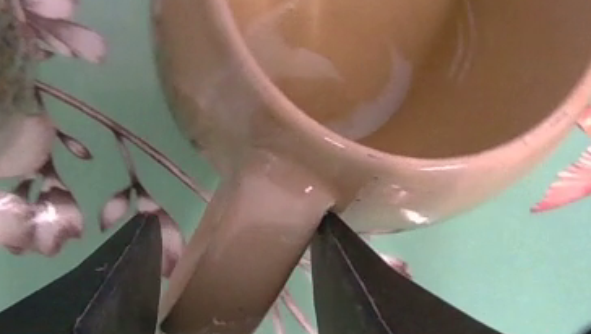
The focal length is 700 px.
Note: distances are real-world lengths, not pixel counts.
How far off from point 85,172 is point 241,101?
0.099 metres

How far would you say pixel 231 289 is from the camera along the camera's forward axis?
0.431ft

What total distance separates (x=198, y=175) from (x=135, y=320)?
0.100 metres

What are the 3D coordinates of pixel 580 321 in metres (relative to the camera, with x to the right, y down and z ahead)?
(0.088, 0.048, 0.224)

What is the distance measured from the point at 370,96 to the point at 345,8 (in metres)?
0.026

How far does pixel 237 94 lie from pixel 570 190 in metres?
0.149

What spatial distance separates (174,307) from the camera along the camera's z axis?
13.6 centimetres

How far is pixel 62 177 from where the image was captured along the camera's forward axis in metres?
0.200

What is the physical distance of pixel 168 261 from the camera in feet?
0.661

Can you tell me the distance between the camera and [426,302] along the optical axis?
9.6 centimetres

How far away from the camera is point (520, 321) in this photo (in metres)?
0.220

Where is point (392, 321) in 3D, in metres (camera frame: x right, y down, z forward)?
(0.012, 0.019, 0.087)

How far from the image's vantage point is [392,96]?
18.5cm

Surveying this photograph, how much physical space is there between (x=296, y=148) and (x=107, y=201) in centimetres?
9.9

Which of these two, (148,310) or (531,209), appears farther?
(531,209)

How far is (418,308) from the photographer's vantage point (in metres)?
0.094

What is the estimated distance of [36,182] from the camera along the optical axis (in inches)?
7.81

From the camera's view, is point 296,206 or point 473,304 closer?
point 296,206

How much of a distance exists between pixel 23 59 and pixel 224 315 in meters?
0.088

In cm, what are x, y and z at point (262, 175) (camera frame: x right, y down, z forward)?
(-0.6, 0.1, 12.4)
